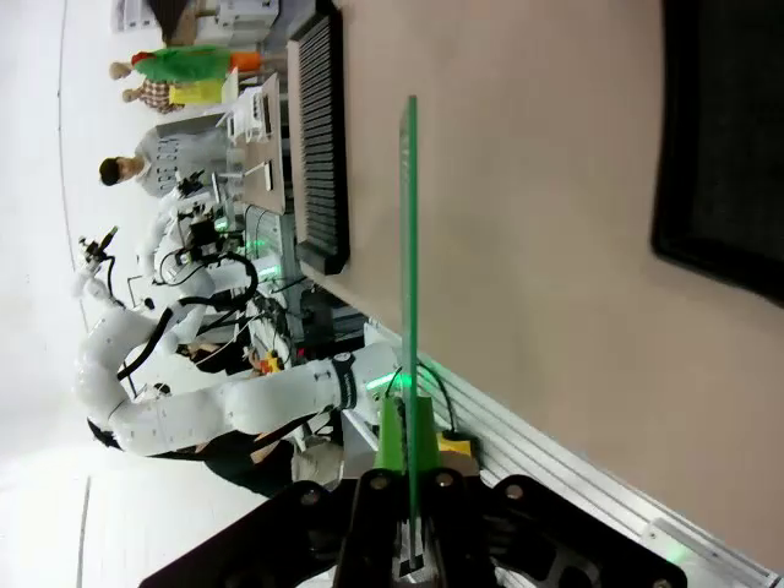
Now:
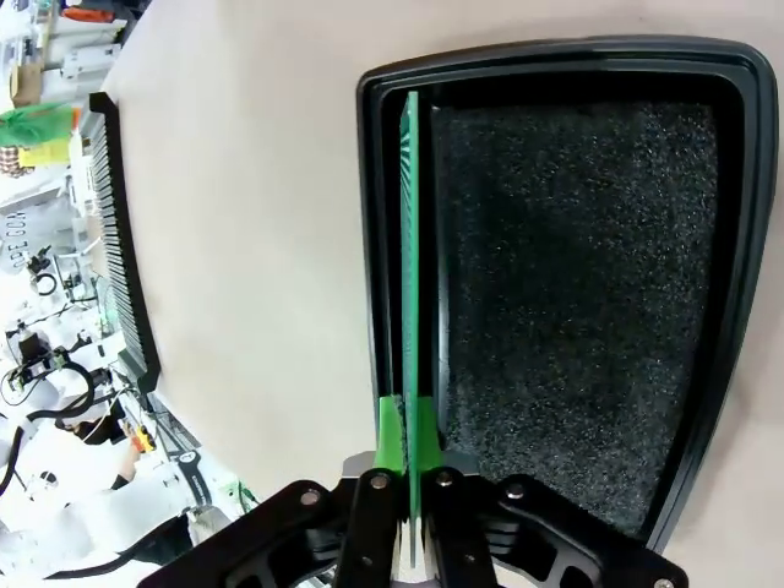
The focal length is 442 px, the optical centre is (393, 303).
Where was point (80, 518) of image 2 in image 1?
[217, 400]
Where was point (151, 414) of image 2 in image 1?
[286, 338]
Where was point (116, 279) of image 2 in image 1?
[315, 169]
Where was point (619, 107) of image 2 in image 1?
out of view
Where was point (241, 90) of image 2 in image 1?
out of view
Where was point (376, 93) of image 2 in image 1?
out of view
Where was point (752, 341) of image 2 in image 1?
out of view
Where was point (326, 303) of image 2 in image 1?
[599, 130]
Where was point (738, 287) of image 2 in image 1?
out of view
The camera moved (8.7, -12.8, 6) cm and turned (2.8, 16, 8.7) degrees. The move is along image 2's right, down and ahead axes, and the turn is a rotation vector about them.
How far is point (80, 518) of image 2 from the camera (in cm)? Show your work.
In image 1: (217, 400)
Lens distortion: too large to triangulate
Estimated depth ≈ 65.5 cm
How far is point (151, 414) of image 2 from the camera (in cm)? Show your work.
In image 1: (286, 338)
Lens distortion: too large to triangulate
Estimated depth ≈ 178.9 cm
